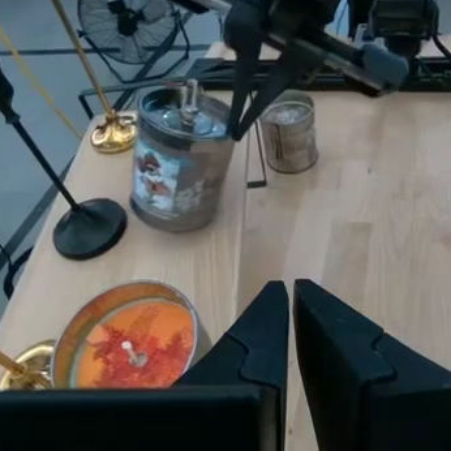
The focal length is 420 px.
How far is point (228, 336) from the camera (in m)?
0.074
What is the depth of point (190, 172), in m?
0.311
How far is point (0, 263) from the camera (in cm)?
185.2
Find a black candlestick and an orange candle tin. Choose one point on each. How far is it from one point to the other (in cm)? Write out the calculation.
Black candlestick: pixel (90, 227), depth ≈ 37.4 cm
Orange candle tin: pixel (133, 340), depth ≈ 21.8 cm
Offset in the image plane ≈ 9.8 cm
Depth offset = 37.4 - 21.8 = 15.6 cm
Straight-line distance = sqrt(offset in the image plane^2 + depth offset^2) = sqrt(9.8^2 + 15.6^2) = 18.4 cm
